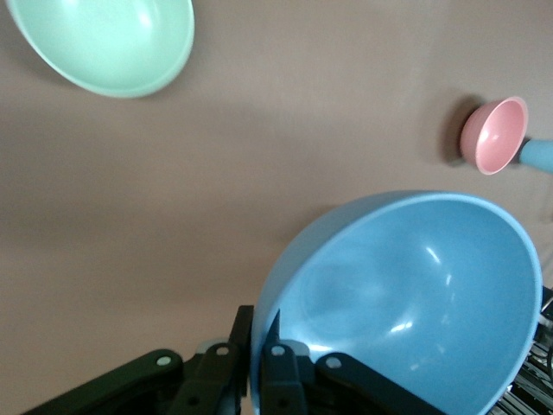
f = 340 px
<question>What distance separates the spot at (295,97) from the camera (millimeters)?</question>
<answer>Depth: 439mm.</answer>
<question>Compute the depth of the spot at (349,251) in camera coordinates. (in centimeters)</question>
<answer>Roughly 18.3cm.</answer>
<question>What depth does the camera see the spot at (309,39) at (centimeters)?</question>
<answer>Close to 41.9cm.</answer>
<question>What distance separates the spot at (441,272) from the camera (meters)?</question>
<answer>I'd estimate 0.190m.</answer>
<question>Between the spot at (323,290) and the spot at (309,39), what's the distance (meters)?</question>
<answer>They're about 0.346m apart.</answer>
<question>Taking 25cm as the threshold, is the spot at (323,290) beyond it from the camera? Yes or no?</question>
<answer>No.</answer>
